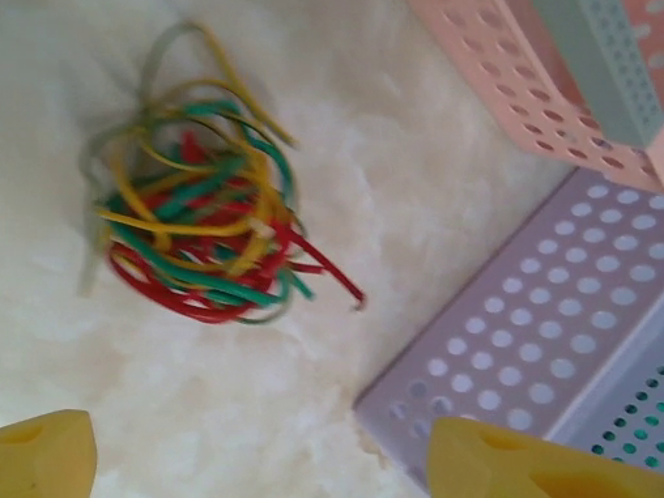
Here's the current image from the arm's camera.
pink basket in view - true
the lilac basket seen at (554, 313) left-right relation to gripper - right
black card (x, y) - not in this picture
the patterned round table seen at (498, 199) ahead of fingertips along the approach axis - not in the image
